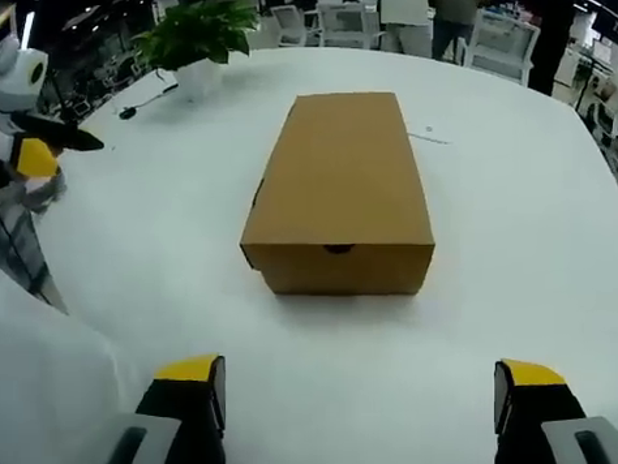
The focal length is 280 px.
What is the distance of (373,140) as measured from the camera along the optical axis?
291mm

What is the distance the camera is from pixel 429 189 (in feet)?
1.175

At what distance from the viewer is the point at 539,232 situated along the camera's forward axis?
0.926 ft

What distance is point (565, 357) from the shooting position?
175 millimetres

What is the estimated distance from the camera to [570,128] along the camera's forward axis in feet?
1.512

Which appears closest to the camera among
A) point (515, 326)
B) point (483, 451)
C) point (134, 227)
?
point (483, 451)

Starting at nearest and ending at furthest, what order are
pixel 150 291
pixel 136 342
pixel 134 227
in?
pixel 136 342, pixel 150 291, pixel 134 227

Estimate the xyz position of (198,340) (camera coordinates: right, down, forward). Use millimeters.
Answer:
(-123, 116, 266)

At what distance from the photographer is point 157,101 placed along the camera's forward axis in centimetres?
84.6

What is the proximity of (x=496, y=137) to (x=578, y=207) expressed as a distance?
21.9 cm

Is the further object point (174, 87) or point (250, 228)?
point (174, 87)

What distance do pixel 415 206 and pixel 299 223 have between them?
9.8cm

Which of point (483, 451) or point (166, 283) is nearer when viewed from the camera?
point (483, 451)

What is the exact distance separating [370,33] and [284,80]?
7.321 ft

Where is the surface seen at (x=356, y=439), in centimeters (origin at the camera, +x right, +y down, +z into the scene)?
(3.4, 18.0, 18.5)

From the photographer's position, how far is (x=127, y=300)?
1.018ft

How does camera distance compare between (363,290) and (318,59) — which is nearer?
(363,290)

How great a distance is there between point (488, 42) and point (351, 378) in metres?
2.144

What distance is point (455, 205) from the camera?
1.093 ft

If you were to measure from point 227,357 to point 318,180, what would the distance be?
0.199 metres

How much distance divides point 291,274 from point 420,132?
1.240 ft

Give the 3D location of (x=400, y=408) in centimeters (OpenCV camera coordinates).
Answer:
(7.6, 15.7, 19.6)

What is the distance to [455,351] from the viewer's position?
0.718ft
